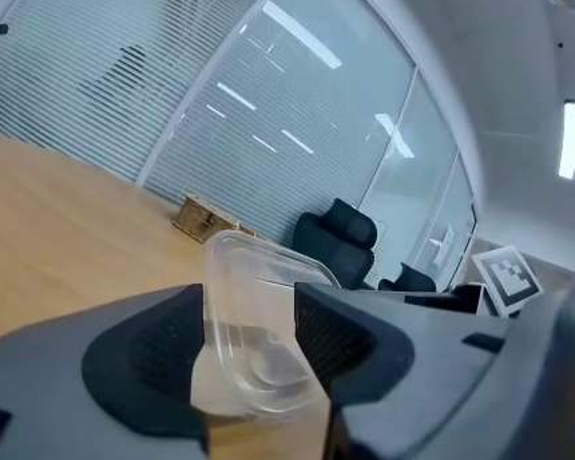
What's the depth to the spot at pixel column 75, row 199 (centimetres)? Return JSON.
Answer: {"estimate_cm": 29.3}
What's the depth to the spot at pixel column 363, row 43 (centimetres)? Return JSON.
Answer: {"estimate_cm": 92.8}
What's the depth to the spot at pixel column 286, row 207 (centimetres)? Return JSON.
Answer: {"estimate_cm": 104.8}
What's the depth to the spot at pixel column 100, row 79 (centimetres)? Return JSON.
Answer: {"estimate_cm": 44.0}
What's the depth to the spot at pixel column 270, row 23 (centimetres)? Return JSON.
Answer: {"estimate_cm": 65.5}
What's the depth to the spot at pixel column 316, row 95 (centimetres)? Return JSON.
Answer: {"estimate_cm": 90.6}
